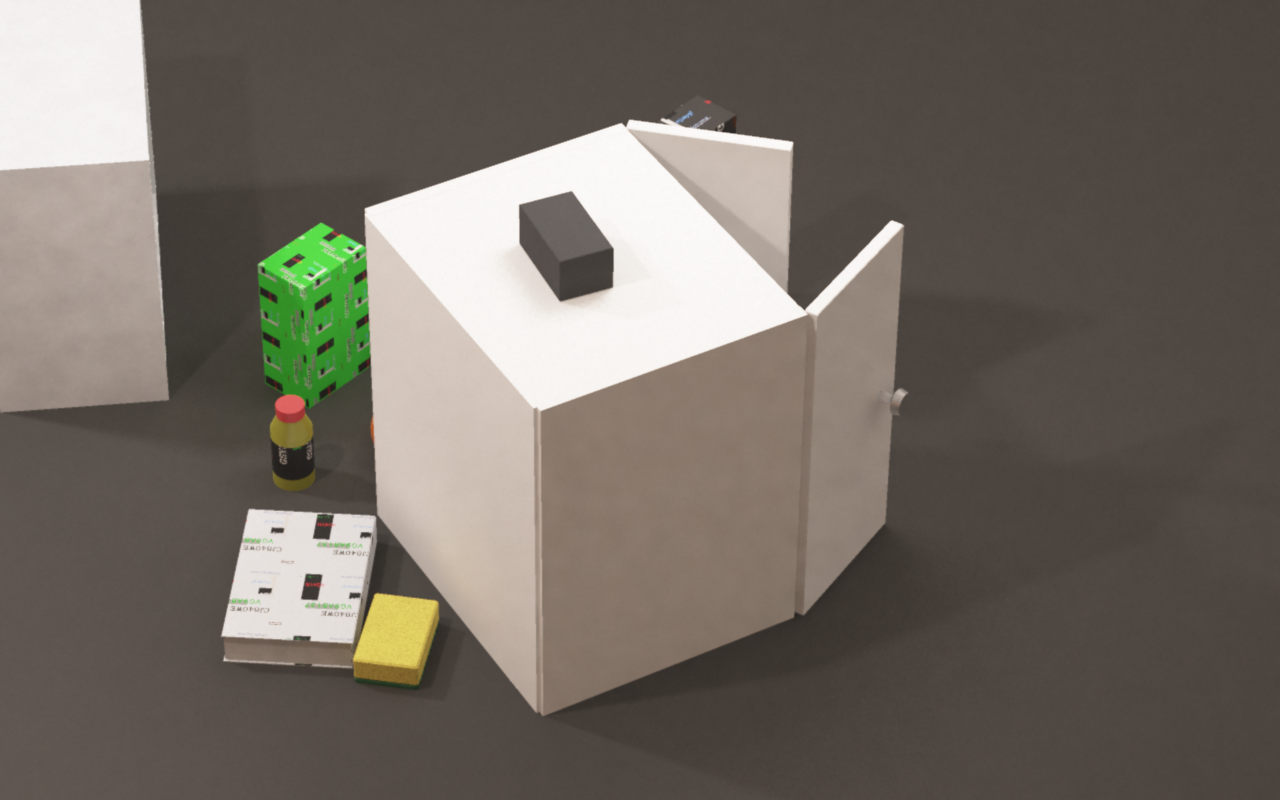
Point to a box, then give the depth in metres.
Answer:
[566, 246], 3.919 metres

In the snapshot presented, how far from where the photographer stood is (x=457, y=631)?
4.150 metres

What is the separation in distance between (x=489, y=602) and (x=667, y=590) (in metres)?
0.179

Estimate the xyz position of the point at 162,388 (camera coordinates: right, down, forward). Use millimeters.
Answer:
(-512, -12, 4415)

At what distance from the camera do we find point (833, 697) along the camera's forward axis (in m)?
4.081

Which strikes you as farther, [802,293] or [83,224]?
[802,293]

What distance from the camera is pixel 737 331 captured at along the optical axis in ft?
12.791

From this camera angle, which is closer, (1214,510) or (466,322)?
(466,322)

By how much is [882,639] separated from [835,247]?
648 mm

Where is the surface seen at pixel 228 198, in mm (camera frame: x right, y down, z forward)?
(-470, -230, 4705)

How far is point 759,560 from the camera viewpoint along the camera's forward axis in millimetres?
4091

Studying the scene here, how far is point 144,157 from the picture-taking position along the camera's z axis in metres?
4.225

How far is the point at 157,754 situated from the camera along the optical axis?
401.1 cm

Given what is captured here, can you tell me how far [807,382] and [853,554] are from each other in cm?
31.3

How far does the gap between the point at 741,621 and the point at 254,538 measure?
50.7cm

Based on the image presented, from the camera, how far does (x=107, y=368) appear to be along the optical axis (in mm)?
4388

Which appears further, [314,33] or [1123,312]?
[314,33]

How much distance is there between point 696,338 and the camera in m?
3.891
